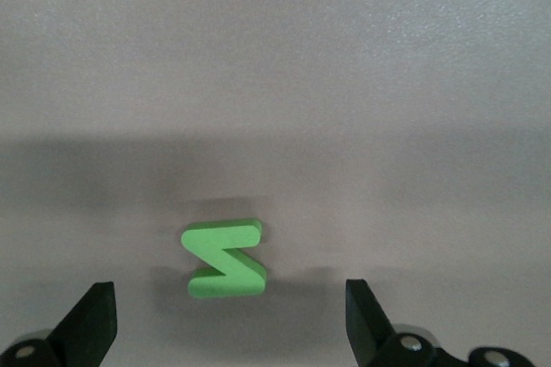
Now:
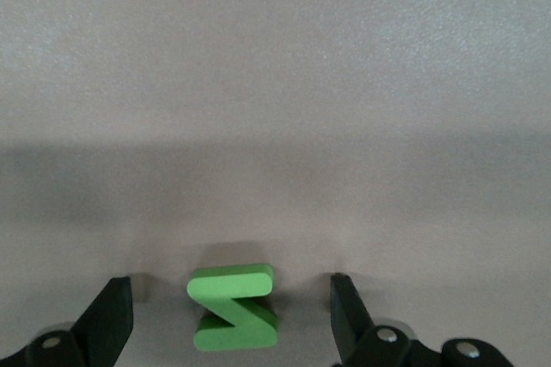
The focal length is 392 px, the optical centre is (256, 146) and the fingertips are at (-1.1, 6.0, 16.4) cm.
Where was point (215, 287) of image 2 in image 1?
[206, 238]
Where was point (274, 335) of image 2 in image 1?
[262, 283]
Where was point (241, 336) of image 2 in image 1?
[232, 284]
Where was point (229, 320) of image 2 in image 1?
[220, 269]
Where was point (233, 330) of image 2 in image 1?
[224, 278]
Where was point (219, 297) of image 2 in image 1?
[211, 248]
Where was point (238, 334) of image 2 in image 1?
[229, 282]
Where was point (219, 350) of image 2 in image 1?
[211, 297]
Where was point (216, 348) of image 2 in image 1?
[208, 295]
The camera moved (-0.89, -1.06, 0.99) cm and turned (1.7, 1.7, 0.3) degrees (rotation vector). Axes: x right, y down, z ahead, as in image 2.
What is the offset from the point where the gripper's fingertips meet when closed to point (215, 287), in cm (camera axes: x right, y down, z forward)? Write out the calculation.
Match in image 1: (206, 238)
Lens distortion: small
With the camera's turn undone = (206, 238) rotated by (-1.7, -1.7, -0.3) degrees = (194, 251)
Parallax in y = 251 − 287 = -36 px
Pixels from centre = 251 − 146 = 105 px
Depth = (focal length × move down − pixels from centre × move ahead) / parallax = (392 × (-1.06) − 105 × 0.99) / (-36) = (-415.52 − 103.95) / (-36) = -519.47 / (-36) = 14.4 cm
Right of the camera = (x − centre x) × depth / focal length = (215 − 256) × 14.4 / 392 = -1.5 cm
Down from the camera = (y − centre y) × depth / focal length = (287 − 146) × 14.4 / 392 = 5.2 cm
Offset = (right, down, depth) − fingertips = (-1.5, 5.2, 14.4) − (-1.1, 6.0, 16.4) = (-0.4, -0.8, -2.0) cm
Between the fingers? maybe
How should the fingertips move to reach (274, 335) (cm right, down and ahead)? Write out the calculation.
Match in image 1: (262, 283)
Lens distortion: small
With the camera's turn undone = (262, 283) rotated by (-1.7, -1.7, -0.3) degrees = (251, 296)
Parallax in y = 296 − 335 = -39 px
Pixels from centre = 296 − 146 = 150 px
Depth = (focal length × move down − pixels from centre × move ahead) / parallax = (392 × (-1.06) − 150 × 0.99) / (-39) = (-415.52 − 148.5) / (-39) = -564.02 / (-39) = 14.5 cm
Right of the camera = (x − centre x) × depth / focal length = (274 − 256) × 14.5 / 392 = 0.7 cm
Down from the camera = (y − centre y) × depth / focal length = (335 − 146) × 14.5 / 392 = 7.0 cm
Offset = (right, down, depth) − fingertips = (0.7, 7.0, 14.5) − (-1.1, 6.0, 16.4) = (1.8, 1.0, -1.9) cm
Between the fingers? yes
